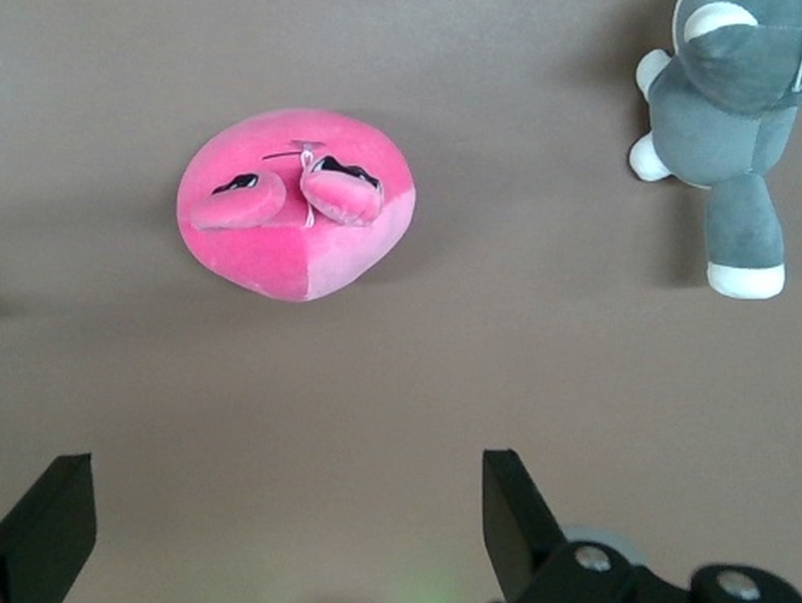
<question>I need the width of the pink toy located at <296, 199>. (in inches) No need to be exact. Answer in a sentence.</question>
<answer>The physical width of the pink toy located at <296, 199> comes out to 6 in.</answer>
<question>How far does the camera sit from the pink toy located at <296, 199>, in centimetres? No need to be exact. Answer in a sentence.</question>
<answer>The camera sees the pink toy located at <296, 199> at a depth of 45 cm.</answer>
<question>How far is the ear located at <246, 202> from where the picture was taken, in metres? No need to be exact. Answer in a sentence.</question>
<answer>The estimated depth of the ear located at <246, 202> from the camera is 0.40 m.</answer>
